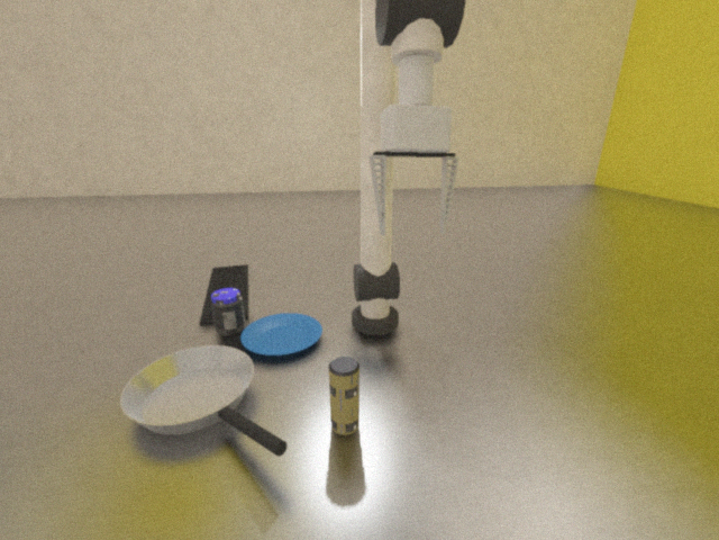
Prompt: Looking at this photo, what's the depth of the can at column 344, row 395 (cm)?
Response: Around 60.5 cm.

Prompt: how far past the spot at pixel column 365, row 20 is the jar at column 227, row 312, depth-wise
Answer in cm.
Response: Around 17.4 cm.

Prompt: In terms of depth, which comes first from the camera: the pan at column 196, row 394 or the plate at column 281, row 333?
Response: The pan.

Prompt: camera to the spot at pixel column 161, row 450 longer than camera to the spot at pixel column 311, row 237? Write 1 for yes and 0 for no.
Response: 0

Prompt: what is distance of the spot at pixel column 216, row 303 to the camera
Answer in cm.
Response: Around 91.4 cm.

